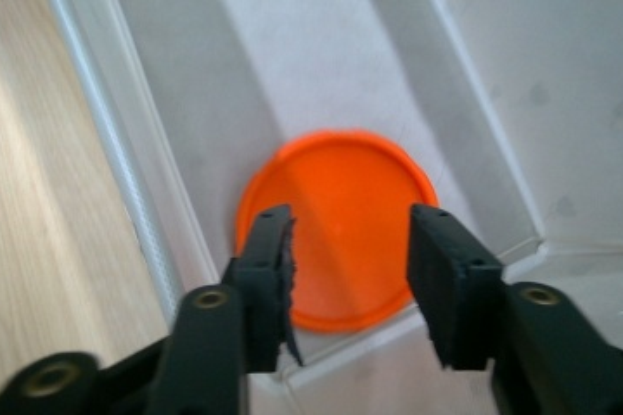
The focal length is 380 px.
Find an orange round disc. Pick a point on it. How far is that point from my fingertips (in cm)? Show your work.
Where the fingertips would meet: at (349, 229), depth: about 11.2 cm
Orange round disc: at (340, 222), depth: about 29.5 cm
Forward = object depth - fingertip depth = 29.5 - 11.2 = 18.3 cm
Right of the fingertips: about 0.7 cm
Down from the fingertips: about 0.5 cm
Distance = sqrt(forward^2 + right^2 + down^2) = sqrt(18.3^2 + 0.7^2 + 0.5^2) = 18.3 cm
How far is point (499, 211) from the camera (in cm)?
32.4
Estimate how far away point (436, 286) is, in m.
0.079
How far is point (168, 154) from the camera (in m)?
0.285
